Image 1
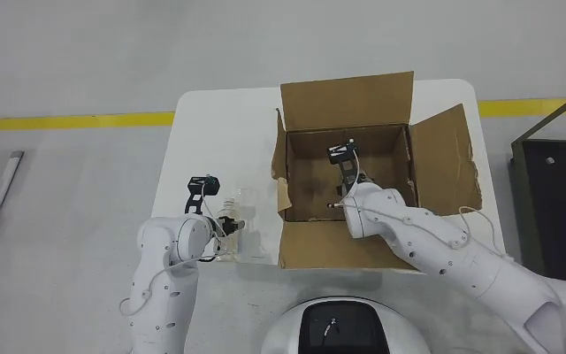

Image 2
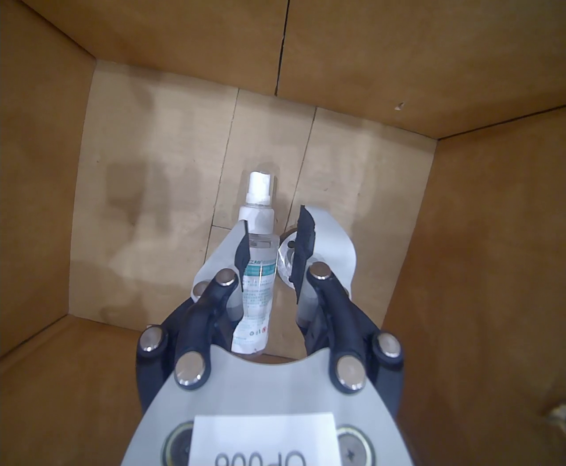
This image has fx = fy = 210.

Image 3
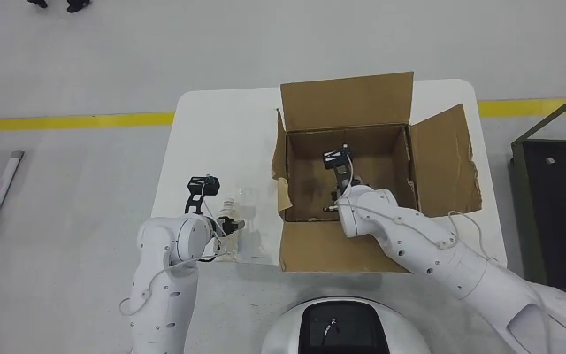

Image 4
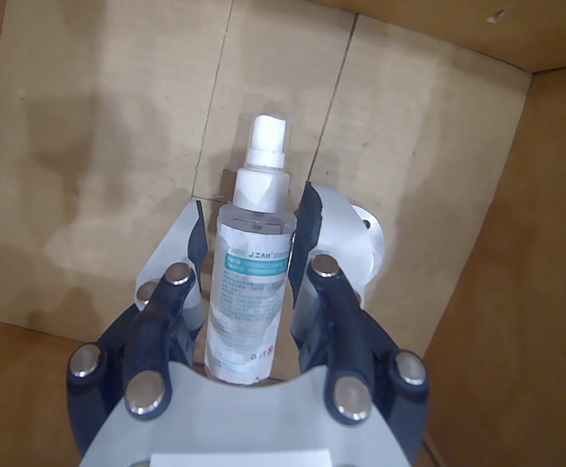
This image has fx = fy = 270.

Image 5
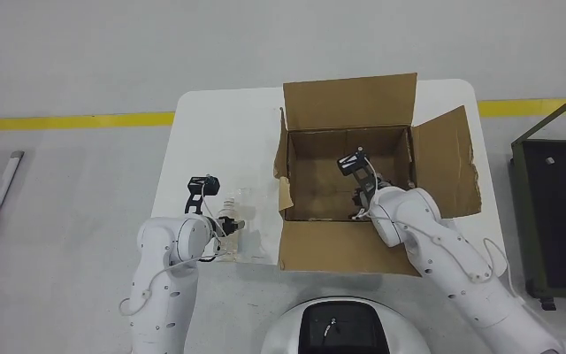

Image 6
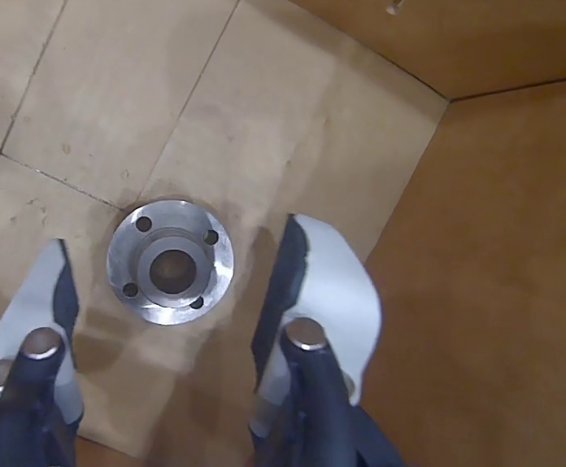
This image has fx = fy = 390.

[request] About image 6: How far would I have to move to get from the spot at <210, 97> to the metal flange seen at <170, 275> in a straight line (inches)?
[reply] 3.1 inches
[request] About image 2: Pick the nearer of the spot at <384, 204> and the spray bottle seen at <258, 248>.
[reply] the spray bottle seen at <258, 248>
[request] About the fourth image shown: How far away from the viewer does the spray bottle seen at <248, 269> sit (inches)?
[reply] 4.5 inches
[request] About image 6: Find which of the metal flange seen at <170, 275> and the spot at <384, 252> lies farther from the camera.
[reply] the spot at <384, 252>
